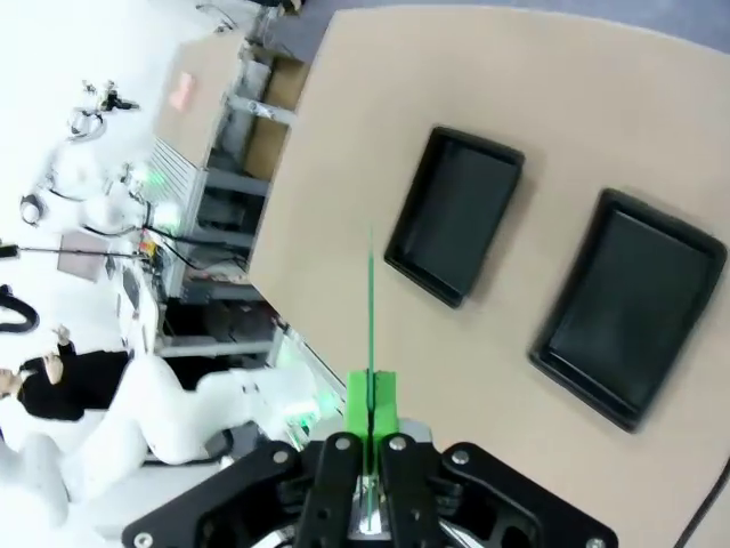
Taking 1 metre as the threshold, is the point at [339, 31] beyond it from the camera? no
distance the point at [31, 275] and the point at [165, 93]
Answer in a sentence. The distance is about 1.62 metres.
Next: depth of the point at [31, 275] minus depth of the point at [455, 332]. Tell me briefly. Roughly 1.74 metres farther from the camera.
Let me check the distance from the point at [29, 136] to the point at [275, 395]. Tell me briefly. Around 2.77 metres, point to point.
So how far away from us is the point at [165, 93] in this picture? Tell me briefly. 2.07 metres.
